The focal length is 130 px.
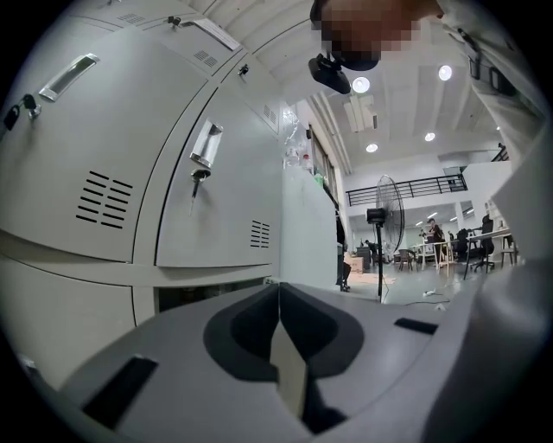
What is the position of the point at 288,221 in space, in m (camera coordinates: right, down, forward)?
(0.036, 0.001, 0.397)

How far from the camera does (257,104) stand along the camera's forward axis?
0.352 m

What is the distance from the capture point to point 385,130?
3.517 meters

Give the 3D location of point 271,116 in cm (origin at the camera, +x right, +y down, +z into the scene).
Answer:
(-1.8, -39.5, 41.7)

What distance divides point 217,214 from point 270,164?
9.10 inches

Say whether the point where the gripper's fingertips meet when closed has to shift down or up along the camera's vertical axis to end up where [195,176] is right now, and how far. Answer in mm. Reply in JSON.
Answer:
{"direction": "up", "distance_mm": 119}

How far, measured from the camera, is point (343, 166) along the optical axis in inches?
233.98

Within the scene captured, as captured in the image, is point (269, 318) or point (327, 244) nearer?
point (269, 318)

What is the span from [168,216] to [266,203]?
22.7 cm

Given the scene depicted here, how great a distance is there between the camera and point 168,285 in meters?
0.145

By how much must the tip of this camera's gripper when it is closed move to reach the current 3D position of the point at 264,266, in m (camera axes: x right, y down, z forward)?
(-0.036, 0.058, 0.200)

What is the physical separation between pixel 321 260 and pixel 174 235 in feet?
1.749

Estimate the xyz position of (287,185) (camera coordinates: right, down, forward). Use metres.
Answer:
(0.036, -0.115, 0.419)

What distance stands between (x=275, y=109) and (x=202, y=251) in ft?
1.909

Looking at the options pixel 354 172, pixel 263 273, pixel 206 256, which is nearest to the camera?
pixel 206 256

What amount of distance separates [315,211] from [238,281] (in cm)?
37.1

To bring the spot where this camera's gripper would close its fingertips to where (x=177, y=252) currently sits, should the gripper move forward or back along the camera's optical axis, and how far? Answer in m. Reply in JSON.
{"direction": "forward", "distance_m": 0.044}

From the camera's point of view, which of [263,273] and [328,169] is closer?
[263,273]

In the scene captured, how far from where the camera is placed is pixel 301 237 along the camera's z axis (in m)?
0.392

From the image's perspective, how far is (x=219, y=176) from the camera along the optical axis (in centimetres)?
22.1

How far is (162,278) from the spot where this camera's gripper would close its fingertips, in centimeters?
17.3

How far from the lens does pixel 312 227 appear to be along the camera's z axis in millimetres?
460

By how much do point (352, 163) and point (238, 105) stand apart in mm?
7339

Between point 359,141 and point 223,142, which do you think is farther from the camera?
point 359,141

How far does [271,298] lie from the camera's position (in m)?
0.097

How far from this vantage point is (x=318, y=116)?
11.617ft

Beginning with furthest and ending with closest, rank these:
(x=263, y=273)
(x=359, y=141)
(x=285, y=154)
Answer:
(x=359, y=141) → (x=285, y=154) → (x=263, y=273)
